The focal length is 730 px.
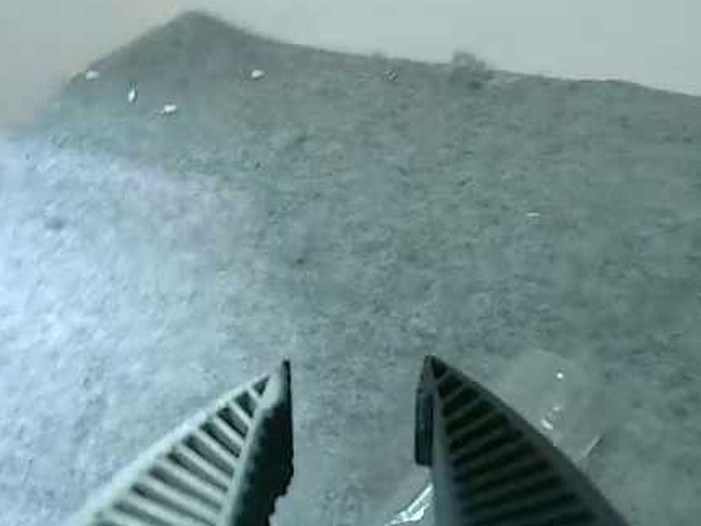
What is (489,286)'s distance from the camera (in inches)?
13.50

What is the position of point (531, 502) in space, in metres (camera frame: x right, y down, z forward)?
(0.023, 0.030, 0.093)

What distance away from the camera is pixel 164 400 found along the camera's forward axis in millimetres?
319

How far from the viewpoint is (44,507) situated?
28.8 cm

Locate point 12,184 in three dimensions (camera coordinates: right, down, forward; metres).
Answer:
(-0.209, -0.049, 0.460)

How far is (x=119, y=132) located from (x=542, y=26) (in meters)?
0.285

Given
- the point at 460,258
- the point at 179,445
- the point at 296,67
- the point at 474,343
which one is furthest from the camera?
the point at 296,67

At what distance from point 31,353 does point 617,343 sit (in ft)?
0.874

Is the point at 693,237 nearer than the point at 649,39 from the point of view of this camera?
Yes

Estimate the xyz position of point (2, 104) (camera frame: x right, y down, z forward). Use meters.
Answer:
(-0.373, -0.170, 0.795)

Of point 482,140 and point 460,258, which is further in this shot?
point 482,140

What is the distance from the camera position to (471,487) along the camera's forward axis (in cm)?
9.8

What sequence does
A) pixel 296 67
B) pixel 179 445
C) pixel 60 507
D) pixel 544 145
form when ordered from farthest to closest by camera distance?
pixel 296 67 > pixel 544 145 > pixel 60 507 > pixel 179 445

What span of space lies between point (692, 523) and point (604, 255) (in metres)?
0.137

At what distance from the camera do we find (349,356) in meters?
0.322

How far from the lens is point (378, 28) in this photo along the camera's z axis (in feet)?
1.700

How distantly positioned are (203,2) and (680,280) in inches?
16.59

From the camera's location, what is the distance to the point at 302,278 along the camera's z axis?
363 millimetres

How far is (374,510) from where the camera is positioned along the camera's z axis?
0.877ft

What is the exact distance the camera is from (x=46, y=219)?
16.85 inches

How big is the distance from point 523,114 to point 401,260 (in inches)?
5.82

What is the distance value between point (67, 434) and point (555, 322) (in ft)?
0.704

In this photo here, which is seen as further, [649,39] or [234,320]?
[649,39]
